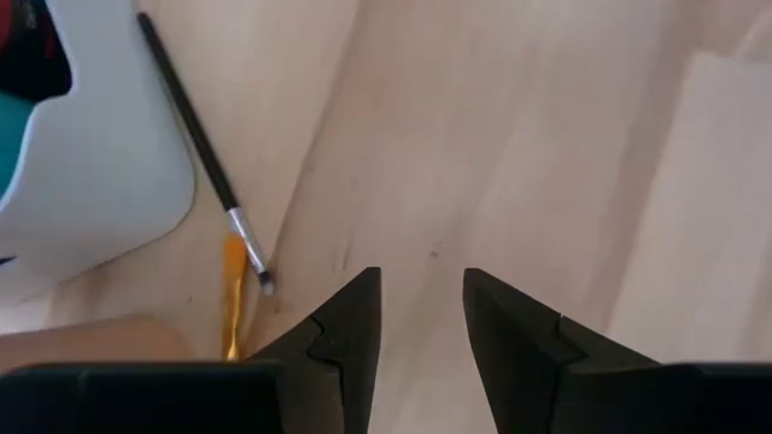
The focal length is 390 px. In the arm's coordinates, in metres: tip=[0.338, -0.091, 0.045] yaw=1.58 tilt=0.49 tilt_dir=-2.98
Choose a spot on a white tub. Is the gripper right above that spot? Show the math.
White tub: at (98, 169)
Where the gripper would land: (424, 284)
Gap right in the image ≈ -0.098 m
Gap up in the image ≈ 0.035 m
Image right, in the arm's axes = (cos(yaw), sin(yaw)) = (cos(1.58), sin(1.58)) = (-0.009, 1.000)
Image up, in the arm's axes = (-sin(yaw), cos(yaw)) = (-1.000, -0.009)
Move = gap right · image right + gap up · image up = -0.098 · (-0.009, 1.000) + 0.035 · (-1.000, -0.009) = (-0.034, -0.098) m
Target = tip + move = (0.338, -0.091) + (-0.034, -0.098) = (0.304, -0.189) m
Distance to move = √((-0.034)² + (-0.098)²) = 0.104 m
Lined up (within 0.02 m)? 0.104 ≥ 0.02, so no
